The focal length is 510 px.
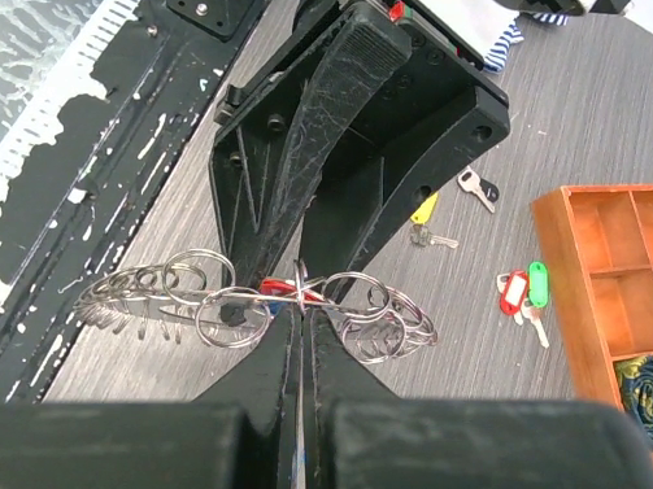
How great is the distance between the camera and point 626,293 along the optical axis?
548 millimetres

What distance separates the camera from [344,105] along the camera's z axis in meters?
0.175

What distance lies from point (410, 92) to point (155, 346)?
0.999ft

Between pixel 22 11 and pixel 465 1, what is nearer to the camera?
pixel 465 1

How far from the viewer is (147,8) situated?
0.484m

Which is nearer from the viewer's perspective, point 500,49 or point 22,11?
point 22,11

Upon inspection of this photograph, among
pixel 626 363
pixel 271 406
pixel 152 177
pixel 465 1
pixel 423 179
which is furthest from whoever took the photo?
pixel 626 363

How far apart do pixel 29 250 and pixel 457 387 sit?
0.388 m

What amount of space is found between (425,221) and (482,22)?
0.334 m

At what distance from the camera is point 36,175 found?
41.1 cm

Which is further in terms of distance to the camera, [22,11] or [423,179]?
[22,11]

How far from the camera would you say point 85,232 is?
41.2 centimetres

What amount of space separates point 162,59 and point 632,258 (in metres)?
0.515

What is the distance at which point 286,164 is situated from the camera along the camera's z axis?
0.595 feet

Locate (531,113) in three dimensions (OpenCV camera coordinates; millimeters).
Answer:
(236, -151, 598)

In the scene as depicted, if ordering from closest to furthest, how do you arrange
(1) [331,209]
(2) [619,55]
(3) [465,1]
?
(3) [465,1] → (1) [331,209] → (2) [619,55]

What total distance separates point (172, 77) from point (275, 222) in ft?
1.137

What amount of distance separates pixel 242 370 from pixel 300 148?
0.332 ft

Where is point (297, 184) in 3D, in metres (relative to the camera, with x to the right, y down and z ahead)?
(-0.010, -0.021, 0.184)

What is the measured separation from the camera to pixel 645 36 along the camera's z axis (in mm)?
701

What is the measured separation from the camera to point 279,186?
18.5 centimetres

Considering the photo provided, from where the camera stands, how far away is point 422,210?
1.683ft

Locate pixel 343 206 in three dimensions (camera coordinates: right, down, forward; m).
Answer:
(0.007, -0.016, 0.220)
